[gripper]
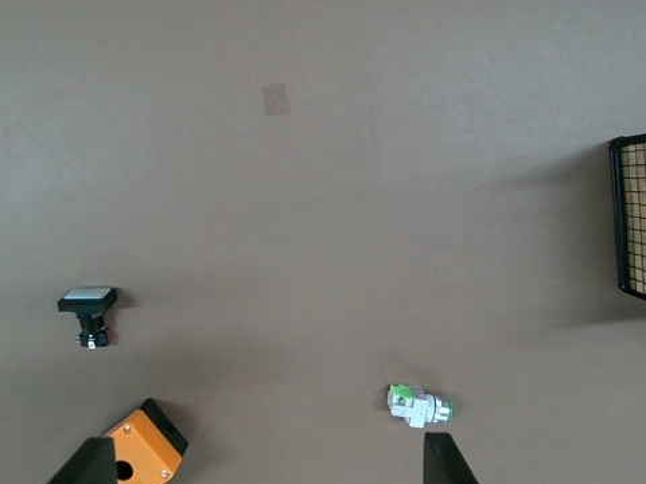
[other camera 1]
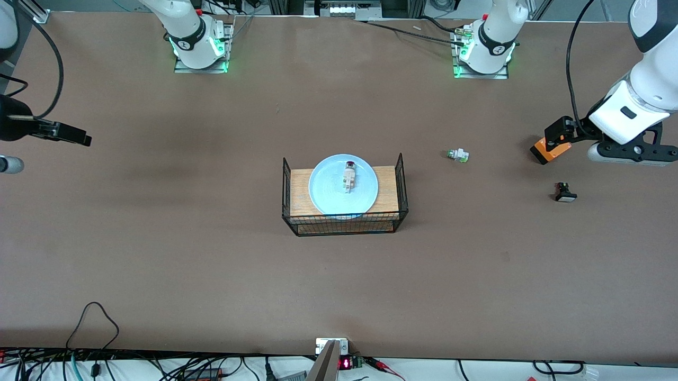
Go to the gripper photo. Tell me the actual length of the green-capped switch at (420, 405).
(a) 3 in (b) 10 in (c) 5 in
(a)
